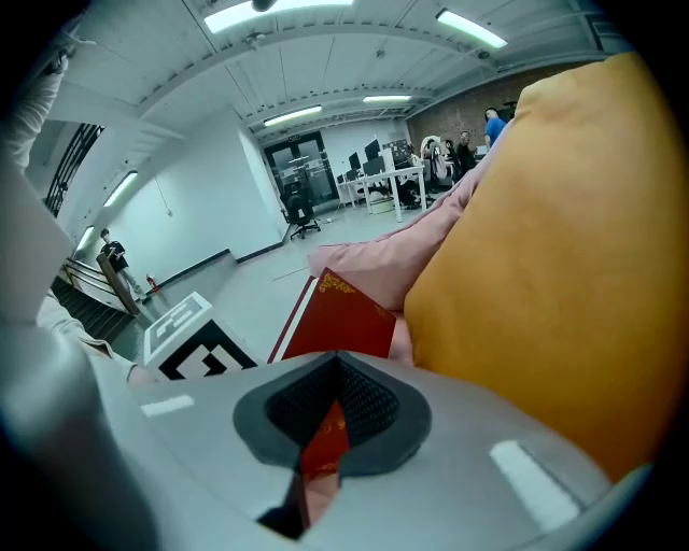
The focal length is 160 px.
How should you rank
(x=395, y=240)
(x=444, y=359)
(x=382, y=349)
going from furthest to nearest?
(x=395, y=240) → (x=382, y=349) → (x=444, y=359)

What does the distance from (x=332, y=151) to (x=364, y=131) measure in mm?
1146

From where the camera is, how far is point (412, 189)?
2.763 m

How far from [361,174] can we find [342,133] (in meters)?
2.063

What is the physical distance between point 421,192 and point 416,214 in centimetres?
38.1

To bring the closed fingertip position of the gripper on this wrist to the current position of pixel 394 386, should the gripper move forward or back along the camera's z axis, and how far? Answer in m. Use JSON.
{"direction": "back", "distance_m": 0.043}

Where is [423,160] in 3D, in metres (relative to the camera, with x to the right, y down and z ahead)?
(1.386, -1.898, 2.275)

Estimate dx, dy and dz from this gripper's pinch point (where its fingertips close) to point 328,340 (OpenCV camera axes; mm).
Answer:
(-10, 33, 90)

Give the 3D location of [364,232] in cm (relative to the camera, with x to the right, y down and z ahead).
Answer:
(33.3, -58.7, 235.7)

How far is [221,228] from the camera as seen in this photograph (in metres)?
2.631

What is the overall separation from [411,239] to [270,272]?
204.2 centimetres

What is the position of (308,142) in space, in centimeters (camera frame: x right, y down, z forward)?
(-95.4, -371.3, 387.3)

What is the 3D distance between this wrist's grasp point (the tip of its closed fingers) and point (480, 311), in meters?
0.137

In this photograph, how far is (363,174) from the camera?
9.945ft

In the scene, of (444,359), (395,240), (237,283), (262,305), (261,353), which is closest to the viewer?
(444,359)

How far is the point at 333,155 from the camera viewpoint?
4059mm

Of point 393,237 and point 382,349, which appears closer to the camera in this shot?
point 382,349

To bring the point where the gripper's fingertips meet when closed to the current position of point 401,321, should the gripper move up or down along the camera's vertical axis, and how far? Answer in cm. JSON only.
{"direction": "down", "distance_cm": 5.6}

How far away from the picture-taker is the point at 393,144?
188.4 centimetres

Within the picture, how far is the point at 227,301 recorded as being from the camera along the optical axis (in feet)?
5.584

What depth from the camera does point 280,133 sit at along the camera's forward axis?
3.434m

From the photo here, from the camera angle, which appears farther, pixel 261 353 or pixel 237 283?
pixel 237 283

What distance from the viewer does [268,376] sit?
6.9 centimetres

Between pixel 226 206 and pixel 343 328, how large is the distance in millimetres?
3379

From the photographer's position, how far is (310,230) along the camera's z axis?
11.256 feet

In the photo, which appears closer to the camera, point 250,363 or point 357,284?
point 250,363

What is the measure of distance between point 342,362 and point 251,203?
326.5 cm
